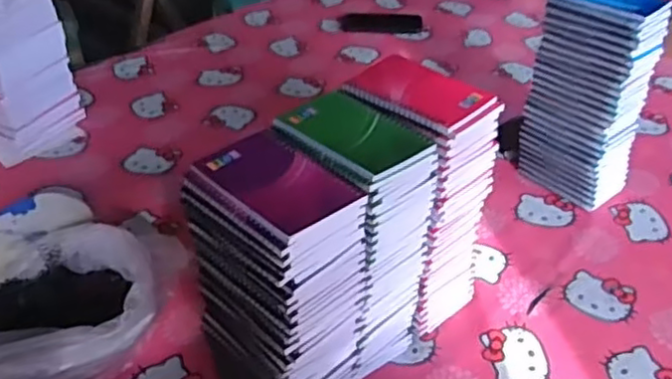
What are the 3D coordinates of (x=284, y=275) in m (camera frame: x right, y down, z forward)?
(-0.039, 0.065, 0.514)

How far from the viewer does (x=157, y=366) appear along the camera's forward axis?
0.763 m

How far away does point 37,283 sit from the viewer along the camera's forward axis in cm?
79.3

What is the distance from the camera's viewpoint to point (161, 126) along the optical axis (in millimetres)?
1173

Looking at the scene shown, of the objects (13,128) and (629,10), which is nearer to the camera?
(629,10)

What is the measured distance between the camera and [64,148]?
111.6cm

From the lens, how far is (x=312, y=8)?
1552 mm

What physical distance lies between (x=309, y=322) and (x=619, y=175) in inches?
24.19

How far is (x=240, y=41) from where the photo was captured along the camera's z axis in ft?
4.645

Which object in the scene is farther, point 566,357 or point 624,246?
point 624,246

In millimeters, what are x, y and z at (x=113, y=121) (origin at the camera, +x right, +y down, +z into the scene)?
(-383, -117, 1181)

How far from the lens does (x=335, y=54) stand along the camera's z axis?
4.467 feet

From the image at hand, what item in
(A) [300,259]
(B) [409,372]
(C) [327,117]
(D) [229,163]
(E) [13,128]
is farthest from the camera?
(E) [13,128]

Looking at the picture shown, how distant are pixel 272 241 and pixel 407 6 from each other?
116.2 centimetres

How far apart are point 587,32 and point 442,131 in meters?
0.360

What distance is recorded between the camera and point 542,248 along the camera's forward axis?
2.959 ft

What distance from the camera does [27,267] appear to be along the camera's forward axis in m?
0.822

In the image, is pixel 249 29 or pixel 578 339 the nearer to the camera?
pixel 578 339

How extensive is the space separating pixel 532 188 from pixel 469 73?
38.3 centimetres

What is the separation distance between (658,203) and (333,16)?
0.828 meters

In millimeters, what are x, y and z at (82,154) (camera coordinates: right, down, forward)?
(-408, -56, 1104)

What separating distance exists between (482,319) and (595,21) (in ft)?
1.313

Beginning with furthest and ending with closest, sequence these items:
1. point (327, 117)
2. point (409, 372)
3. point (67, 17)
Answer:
point (67, 17) → point (409, 372) → point (327, 117)
